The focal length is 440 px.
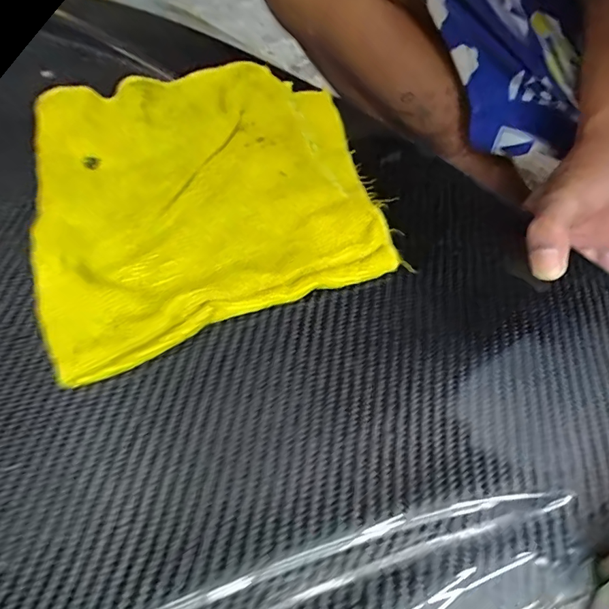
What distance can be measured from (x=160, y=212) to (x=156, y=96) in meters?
0.10

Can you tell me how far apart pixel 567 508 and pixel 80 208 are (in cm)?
28.2

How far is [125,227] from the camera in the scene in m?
0.24

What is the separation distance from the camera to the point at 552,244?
9.89 inches

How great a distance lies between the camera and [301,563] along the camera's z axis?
17.0 centimetres

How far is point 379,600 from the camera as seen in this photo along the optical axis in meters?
0.17

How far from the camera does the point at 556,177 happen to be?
0.29 meters

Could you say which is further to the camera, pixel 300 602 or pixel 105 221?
pixel 105 221

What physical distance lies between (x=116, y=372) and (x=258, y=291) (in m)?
0.08

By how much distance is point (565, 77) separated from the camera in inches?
12.58

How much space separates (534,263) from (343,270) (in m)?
0.12

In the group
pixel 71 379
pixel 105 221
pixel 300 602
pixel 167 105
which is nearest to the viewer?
pixel 300 602

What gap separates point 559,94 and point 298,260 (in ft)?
0.81

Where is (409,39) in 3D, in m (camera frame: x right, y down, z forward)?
(0.080, -0.201, 0.335)

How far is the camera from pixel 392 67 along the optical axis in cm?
34.7

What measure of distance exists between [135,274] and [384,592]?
0.18m

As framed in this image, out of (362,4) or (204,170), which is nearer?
(204,170)

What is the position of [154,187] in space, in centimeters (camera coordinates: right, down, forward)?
(-8.8, -6.9, 25.9)

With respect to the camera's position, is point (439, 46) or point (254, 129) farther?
point (439, 46)

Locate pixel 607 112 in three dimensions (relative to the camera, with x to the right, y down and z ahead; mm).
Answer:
(201, -127, 292)

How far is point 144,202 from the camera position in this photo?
25.2 cm

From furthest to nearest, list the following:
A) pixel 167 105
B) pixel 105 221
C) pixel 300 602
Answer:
pixel 167 105 > pixel 105 221 > pixel 300 602

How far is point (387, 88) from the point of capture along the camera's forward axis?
360 millimetres
